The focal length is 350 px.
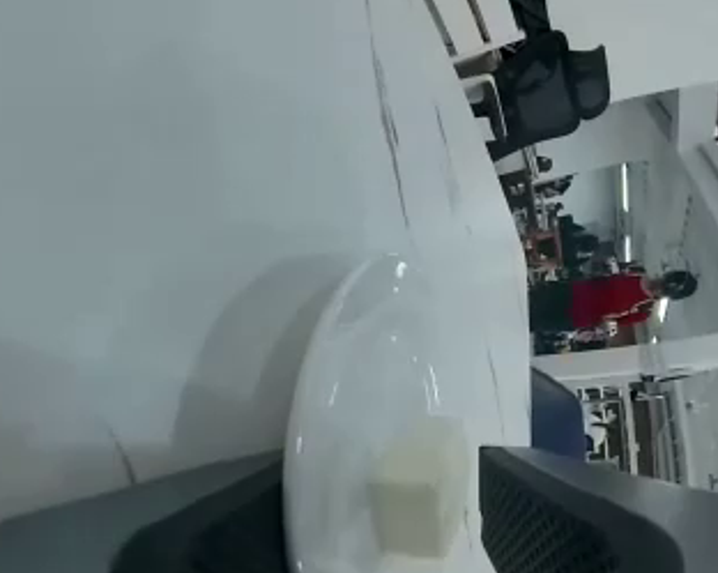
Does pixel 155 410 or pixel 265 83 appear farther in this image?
pixel 265 83

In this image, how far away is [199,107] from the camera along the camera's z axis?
0.300ft

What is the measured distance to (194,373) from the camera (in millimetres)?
82

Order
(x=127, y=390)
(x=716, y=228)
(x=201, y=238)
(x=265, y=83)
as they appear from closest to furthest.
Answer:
(x=127, y=390) < (x=201, y=238) < (x=265, y=83) < (x=716, y=228)

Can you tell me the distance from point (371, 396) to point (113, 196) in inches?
4.29

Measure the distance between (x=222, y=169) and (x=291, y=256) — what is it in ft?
0.115

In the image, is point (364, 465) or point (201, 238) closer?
point (201, 238)

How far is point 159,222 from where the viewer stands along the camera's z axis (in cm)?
8.0

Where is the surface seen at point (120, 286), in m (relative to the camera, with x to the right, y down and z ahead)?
(-0.052, 0.000, 0.070)

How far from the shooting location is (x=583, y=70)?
1017mm

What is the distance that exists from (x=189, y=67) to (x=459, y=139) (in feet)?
0.986

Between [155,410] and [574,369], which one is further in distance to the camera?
[574,369]

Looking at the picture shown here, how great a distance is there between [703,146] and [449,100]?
14.358 feet

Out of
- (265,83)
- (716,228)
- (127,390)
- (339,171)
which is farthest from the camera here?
(716,228)

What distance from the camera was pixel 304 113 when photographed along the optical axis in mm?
131

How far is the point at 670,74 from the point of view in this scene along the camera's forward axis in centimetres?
125.1

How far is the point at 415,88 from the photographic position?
24.5cm

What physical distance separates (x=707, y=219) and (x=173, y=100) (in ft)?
13.916

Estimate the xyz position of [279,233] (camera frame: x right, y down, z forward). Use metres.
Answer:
(-0.026, -0.017, 0.113)

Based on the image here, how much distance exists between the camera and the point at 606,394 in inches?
100.23

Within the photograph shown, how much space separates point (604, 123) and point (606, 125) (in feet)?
0.157

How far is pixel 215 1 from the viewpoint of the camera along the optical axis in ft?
0.315

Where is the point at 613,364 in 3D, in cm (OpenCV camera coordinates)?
(194.1, 61.9, 223.1)
